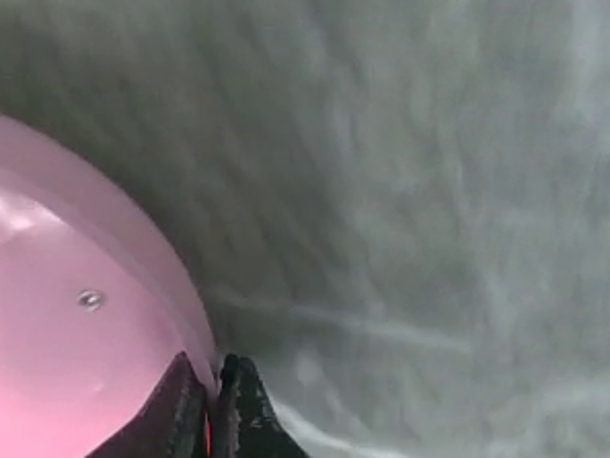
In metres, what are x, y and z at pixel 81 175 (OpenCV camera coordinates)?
(-0.036, -0.008, 0.127)

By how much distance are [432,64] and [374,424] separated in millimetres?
72

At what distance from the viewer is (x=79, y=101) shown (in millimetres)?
139

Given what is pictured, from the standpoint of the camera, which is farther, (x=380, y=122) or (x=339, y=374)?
(x=339, y=374)

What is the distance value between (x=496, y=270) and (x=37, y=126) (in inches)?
3.34

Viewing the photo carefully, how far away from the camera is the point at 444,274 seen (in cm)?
14.4

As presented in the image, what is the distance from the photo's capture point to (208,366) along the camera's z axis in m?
0.128

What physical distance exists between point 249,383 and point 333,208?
0.114 ft

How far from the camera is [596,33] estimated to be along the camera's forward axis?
0.407 ft

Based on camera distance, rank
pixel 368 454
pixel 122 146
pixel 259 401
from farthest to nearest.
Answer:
pixel 368 454 > pixel 122 146 > pixel 259 401

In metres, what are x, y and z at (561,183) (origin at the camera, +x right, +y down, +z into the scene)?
(0.042, -0.007, 0.135)

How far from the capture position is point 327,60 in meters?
0.131

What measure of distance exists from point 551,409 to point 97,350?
0.286ft

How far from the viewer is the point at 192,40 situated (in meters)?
0.132

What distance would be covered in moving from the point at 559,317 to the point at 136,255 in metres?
0.075

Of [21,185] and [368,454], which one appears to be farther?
[368,454]

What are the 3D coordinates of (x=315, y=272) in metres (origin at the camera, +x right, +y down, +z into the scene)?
(0.002, 0.008, 0.147)

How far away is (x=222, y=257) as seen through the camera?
5.84 inches

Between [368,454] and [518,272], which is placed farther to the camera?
[368,454]

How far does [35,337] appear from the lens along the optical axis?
0.495ft

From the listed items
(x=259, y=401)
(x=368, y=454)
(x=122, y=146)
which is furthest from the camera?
(x=368, y=454)

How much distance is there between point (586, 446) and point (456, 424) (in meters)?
0.025

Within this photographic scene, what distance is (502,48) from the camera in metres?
0.127
